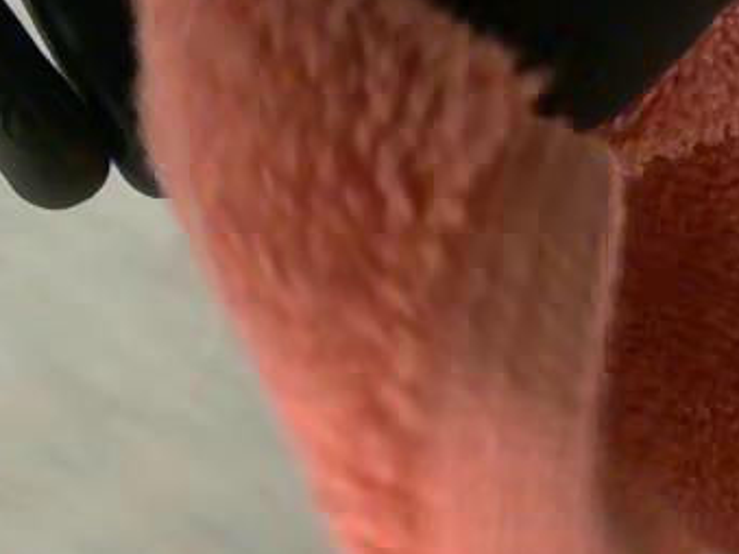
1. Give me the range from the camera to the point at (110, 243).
20.4 inches
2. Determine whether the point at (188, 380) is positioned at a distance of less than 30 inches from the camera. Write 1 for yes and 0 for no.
1
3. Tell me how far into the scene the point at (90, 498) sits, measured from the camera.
20.7 inches
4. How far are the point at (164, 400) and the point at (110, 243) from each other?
4.1 inches
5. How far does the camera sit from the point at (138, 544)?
21.2 inches
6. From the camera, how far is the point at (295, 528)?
22.5 inches
